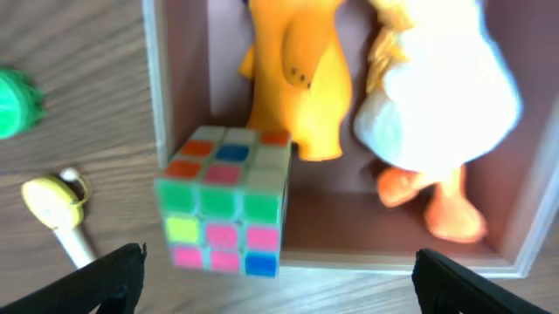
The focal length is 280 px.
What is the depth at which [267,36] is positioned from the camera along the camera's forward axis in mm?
150

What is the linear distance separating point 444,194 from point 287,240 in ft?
0.34

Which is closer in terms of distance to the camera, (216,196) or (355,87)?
(216,196)

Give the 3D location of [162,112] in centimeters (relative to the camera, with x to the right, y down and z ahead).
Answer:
(-5.4, -2.1, 13.0)

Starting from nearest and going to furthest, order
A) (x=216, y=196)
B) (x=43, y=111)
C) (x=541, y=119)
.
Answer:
(x=216, y=196), (x=541, y=119), (x=43, y=111)

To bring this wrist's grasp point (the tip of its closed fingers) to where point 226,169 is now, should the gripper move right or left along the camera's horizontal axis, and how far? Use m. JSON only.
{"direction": "left", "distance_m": 0.024}

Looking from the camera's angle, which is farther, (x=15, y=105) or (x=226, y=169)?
(x=15, y=105)

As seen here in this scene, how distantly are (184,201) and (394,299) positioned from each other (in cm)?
25.2

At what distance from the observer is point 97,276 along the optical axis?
7.2 centimetres

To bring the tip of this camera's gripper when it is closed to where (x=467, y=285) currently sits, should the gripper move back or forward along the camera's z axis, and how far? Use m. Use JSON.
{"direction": "back", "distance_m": 0.026}

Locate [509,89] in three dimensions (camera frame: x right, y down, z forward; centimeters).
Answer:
(11.9, -3.6, 14.6)

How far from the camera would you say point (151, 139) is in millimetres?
226

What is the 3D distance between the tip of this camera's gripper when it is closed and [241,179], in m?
0.04

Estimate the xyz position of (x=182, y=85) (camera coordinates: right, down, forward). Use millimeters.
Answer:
(-50, -37, 144)

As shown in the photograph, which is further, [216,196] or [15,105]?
[15,105]

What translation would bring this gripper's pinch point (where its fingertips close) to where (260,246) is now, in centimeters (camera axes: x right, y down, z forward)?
(-0.8, 0.8, 3.8)

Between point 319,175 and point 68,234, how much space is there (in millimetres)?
218

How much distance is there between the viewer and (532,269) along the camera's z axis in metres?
0.27

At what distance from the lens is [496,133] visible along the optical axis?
0.486 ft

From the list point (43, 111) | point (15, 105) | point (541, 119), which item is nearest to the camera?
point (541, 119)

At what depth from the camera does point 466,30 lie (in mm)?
144

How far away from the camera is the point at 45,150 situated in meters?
0.23

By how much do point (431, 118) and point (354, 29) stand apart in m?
0.09

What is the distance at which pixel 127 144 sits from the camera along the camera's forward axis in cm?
22.8

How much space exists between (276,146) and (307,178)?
8.9cm

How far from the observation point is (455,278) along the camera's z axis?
0.07 meters

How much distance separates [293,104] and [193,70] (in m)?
0.06
